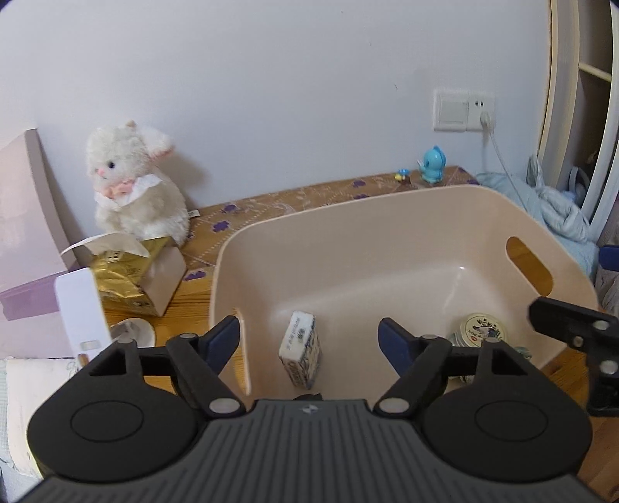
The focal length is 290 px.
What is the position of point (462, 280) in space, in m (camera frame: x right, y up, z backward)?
(0.188, -0.035, -0.324)

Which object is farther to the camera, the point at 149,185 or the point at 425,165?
the point at 425,165

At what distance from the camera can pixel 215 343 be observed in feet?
0.367

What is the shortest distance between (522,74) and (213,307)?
0.774 m

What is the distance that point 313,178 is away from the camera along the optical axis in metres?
0.543

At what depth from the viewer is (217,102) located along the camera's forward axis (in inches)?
16.27

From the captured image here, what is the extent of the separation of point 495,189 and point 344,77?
448 millimetres

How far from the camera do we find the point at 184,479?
0.036 meters

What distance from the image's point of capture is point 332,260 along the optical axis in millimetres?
302

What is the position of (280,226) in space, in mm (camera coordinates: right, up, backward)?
(-28, 24, -265)

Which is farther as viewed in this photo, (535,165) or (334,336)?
(535,165)

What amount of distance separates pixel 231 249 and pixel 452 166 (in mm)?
540

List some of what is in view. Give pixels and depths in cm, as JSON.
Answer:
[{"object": "gold tissue box", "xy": [135, 275], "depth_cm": 30.1}, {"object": "socket", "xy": [479, 112], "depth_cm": 49.6}, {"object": "white plush rabbit", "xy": [134, 186], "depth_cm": 35.4}, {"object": "picture lid", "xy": [481, 329], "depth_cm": 22.9}, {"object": "beige plastic bin", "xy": [387, 217], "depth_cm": 28.5}, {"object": "blue toy", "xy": [433, 165], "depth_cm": 49.6}]

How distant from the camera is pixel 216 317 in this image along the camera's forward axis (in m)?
0.184

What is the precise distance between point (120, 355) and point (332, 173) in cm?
51.2

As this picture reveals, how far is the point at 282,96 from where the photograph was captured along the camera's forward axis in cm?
43.2

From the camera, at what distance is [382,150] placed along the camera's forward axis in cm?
53.0

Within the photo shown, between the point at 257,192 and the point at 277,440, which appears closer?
the point at 277,440
